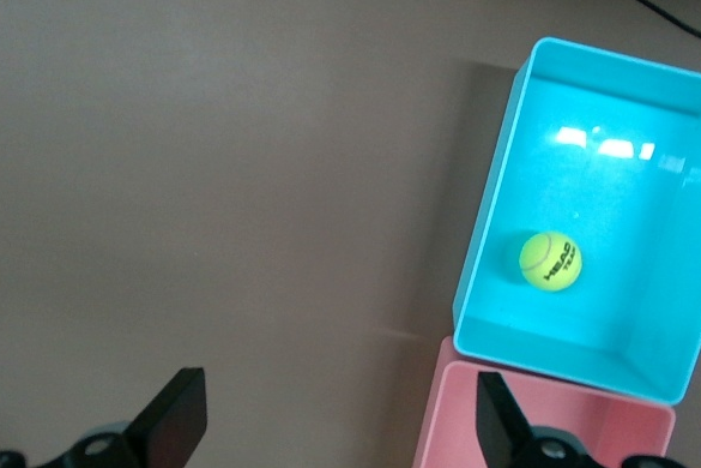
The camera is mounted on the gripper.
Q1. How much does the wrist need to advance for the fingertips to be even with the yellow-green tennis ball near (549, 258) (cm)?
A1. The approach depth from the fingertips to the yellow-green tennis ball near (549, 258) is about 32.4 cm.

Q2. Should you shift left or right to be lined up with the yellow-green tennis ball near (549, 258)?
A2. The lateral correction needed for the yellow-green tennis ball near (549, 258) is to the right.

